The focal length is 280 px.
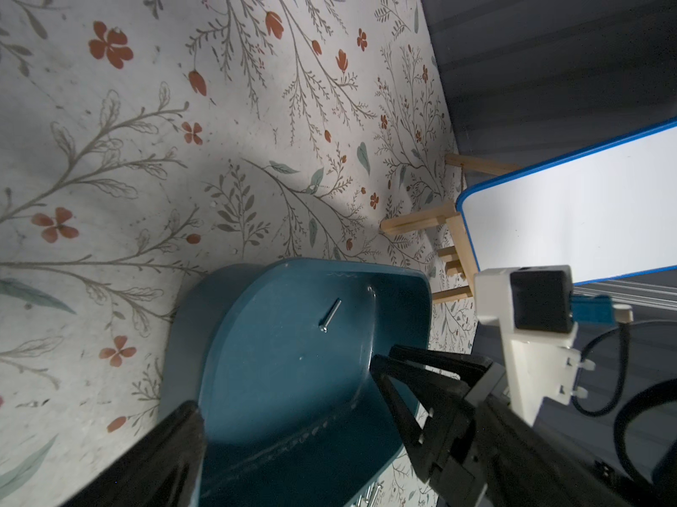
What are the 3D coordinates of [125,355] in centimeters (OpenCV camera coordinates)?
(-11.0, 5.0, 14.6)

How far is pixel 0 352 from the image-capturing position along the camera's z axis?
0.112 metres

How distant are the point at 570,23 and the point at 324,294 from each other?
42.8 centimetres

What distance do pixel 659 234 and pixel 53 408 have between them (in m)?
0.487

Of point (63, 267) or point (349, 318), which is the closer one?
point (63, 267)

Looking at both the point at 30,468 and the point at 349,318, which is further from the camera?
the point at 349,318

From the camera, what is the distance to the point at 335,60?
0.245 m

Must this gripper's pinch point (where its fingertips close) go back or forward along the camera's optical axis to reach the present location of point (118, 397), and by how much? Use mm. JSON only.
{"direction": "forward", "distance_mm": 50}

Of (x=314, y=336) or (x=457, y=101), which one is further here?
(x=457, y=101)

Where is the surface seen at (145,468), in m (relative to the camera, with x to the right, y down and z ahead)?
(-0.046, 0.048, 0.067)

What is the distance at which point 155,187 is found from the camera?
149 mm

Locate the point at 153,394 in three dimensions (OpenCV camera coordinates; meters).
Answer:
(-0.103, 0.074, 0.158)

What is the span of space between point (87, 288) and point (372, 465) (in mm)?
247

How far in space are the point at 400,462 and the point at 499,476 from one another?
0.442 m

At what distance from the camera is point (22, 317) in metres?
0.116

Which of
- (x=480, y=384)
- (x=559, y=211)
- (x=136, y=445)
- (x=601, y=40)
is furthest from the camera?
(x=601, y=40)

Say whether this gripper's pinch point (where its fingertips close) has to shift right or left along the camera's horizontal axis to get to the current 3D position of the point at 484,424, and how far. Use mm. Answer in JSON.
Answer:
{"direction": "right", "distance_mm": 47}

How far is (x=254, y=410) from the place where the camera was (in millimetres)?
211

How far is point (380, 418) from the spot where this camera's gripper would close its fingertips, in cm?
23.5

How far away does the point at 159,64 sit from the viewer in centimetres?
14.4

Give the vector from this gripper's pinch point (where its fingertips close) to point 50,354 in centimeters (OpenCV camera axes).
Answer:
(-12.6, -0.9, 2.8)

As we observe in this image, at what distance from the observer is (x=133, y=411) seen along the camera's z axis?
0.151 metres

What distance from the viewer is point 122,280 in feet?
0.463

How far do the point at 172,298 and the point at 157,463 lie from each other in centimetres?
10.5

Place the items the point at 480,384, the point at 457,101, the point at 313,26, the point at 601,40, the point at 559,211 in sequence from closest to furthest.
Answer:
the point at 480,384, the point at 313,26, the point at 559,211, the point at 601,40, the point at 457,101

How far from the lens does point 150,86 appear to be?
0.468 feet
